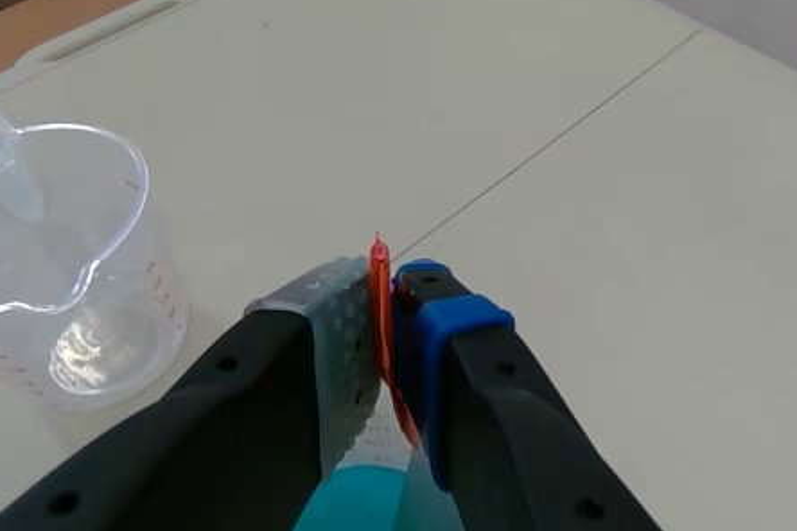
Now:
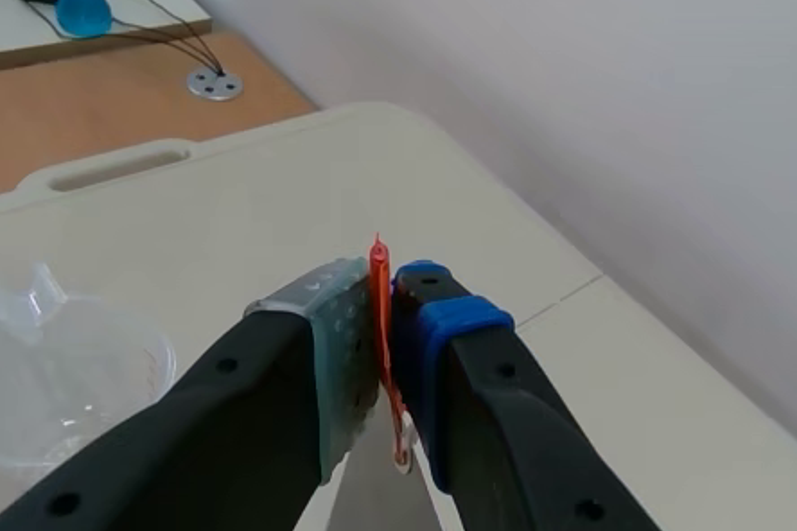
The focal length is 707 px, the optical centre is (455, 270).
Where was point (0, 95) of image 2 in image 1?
[32, 22]
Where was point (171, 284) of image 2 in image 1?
[185, 133]
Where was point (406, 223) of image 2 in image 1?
[448, 18]
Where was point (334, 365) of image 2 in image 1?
on the gripper
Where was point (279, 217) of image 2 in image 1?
[297, 41]
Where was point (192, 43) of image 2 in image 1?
out of view
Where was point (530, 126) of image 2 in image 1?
out of view
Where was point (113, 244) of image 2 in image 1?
[116, 104]
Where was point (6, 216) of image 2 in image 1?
out of view
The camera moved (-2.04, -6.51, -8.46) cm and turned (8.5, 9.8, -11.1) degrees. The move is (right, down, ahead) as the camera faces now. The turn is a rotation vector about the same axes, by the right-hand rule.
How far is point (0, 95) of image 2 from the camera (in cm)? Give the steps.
Same point in image 1: (32, 22)
Lens distortion: too large to triangulate
Depth by eye ≈ 85.5 cm
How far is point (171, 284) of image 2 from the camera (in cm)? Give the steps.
Same point in image 1: (185, 133)
Lens distortion: small
With the camera's turn undone = (185, 133) rotated by (-8.5, -9.8, 11.1) degrees = (69, 168)
Parallax in y = 168 - 284 = -116 px
Pixels from centre = 168 - 270 = -102 px
Depth = (focal length * move down - pixels from centre * move ahead) / parallax = (707 * (-6.51) - (-102) * (-8.46)) / (-116) = (-4602.57 - 862.92) / (-116) = -5465.49 / (-116) = 47.1 cm
